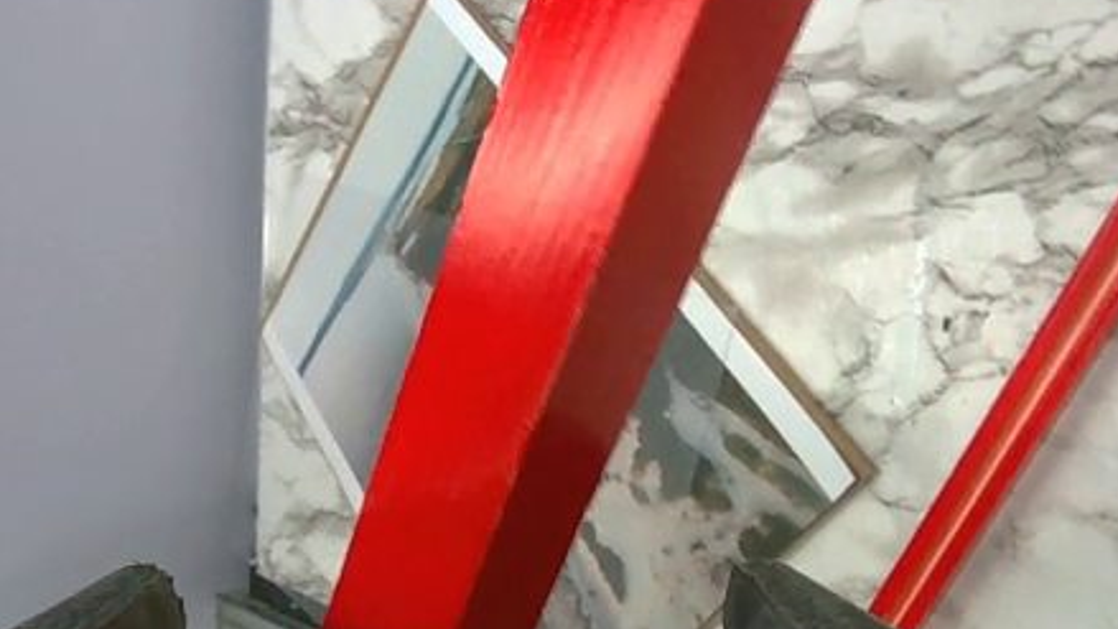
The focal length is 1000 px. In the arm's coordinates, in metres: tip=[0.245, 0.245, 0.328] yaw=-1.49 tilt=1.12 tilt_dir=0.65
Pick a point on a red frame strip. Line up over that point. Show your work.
Red frame strip: pixel (1093, 291)
Where the gripper would land: (1109, 498)
Error right in the picture ≈ 0.010 m
Error up in the picture ≈ 0.069 m
Picture right, in the arm's axes = (cos(yaw), sin(yaw)) = (cos(-1.49), sin(-1.49)) = (0.081, -0.997)
Picture up, in the arm's axes = (-sin(yaw), cos(yaw)) = (0.997, 0.081)
Move = error right · picture right + error up · picture up = 0.010 · (0.081, -0.997) + 0.069 · (0.997, 0.081) = (0.070, -0.004) m
Goal = tip + move = (0.245, 0.245) + (0.070, -0.004) = (0.315, 0.241) m
Distance to move = √(0.070² + (-0.004)²) = 0.070 m
Lined up to begin with (within 0.02 m)? 0.070 ≥ 0.02, so no
